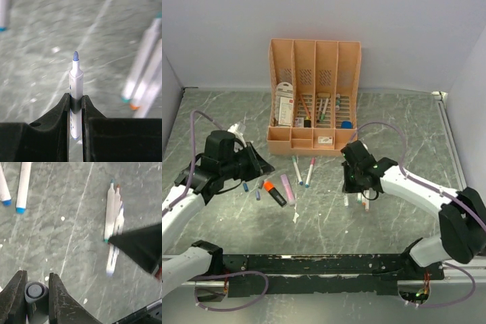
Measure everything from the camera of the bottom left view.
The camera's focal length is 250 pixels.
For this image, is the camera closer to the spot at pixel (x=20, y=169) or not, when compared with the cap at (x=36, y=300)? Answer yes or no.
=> no
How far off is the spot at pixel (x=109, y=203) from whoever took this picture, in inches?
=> around 18.3 inches
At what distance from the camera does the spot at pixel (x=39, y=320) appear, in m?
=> around 0.127 metres
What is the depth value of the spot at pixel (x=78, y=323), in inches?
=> around 3.0 inches
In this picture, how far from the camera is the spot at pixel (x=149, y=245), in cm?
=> around 34.8 centimetres
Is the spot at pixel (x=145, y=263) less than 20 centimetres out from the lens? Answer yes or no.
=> no
